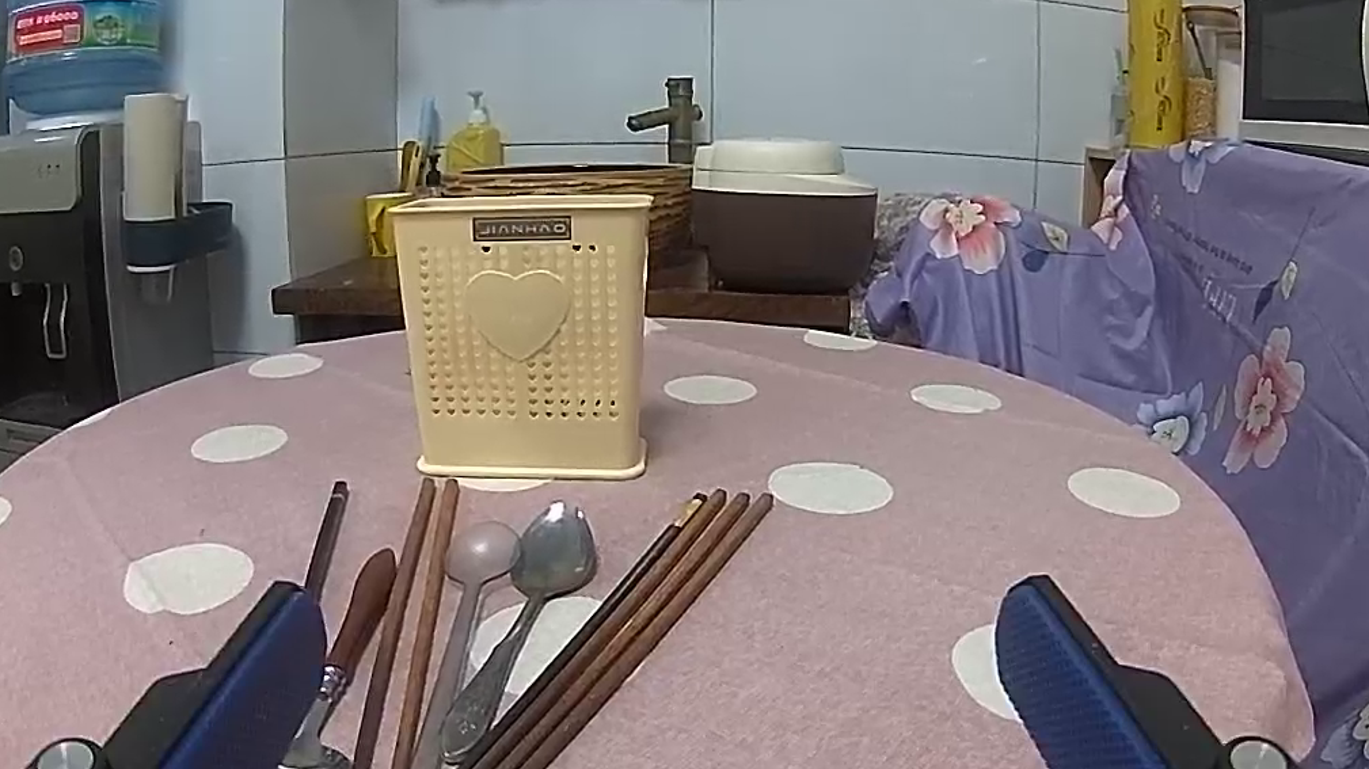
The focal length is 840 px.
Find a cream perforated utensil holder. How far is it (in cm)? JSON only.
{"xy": [525, 288], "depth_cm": 44.1}
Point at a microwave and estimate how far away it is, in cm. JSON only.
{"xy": [1339, 37], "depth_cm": 70.2}
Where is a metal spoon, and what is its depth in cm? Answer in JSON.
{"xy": [556, 563], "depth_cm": 34.9}
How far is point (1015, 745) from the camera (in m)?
0.238
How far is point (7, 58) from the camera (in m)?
0.874
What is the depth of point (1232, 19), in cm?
100.2
